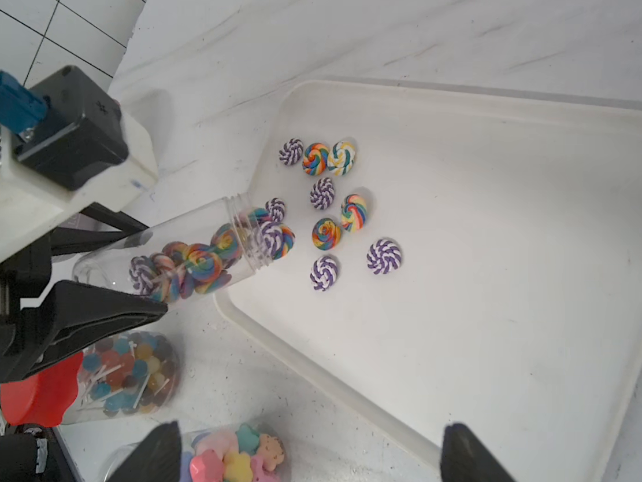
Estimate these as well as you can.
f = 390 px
Does the camera see the white tray at <520, 298> from a shorter distance than pixel <180, 14>? yes
Is pixel <425, 190> more distant from the camera than 0.1m? yes
Identify whichever of pixel <470, 446> and pixel <589, 197> lies farther from the camera. Pixel <589, 197>.
closer one? pixel <425, 118> / pixel <125, 226> Pixel <125, 226>, I think.
Tell me the distance from the camera to pixel <606, 419>. Report lengths in m. Around 0.210m.
